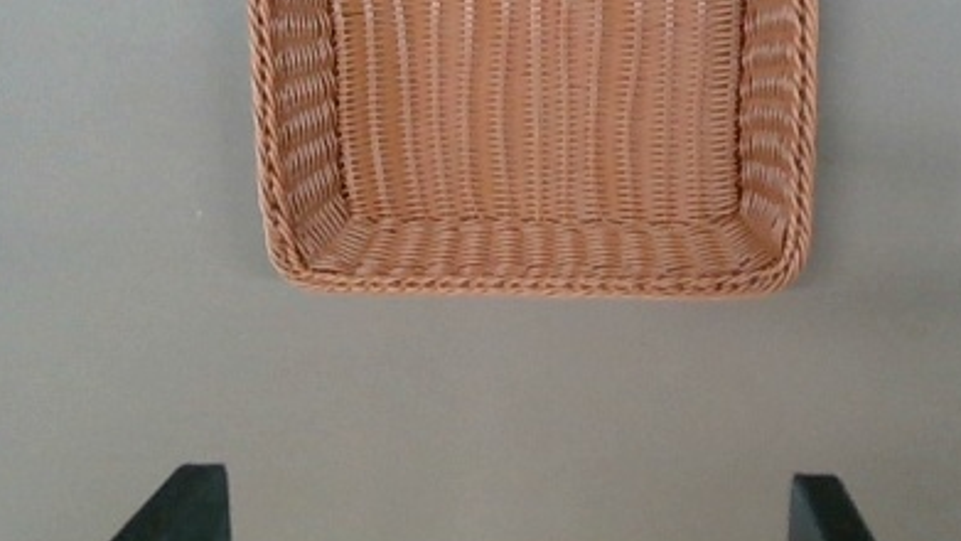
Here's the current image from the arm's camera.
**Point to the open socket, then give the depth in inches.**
not in view

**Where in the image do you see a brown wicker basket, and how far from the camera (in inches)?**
<532, 281>, 23.9 in

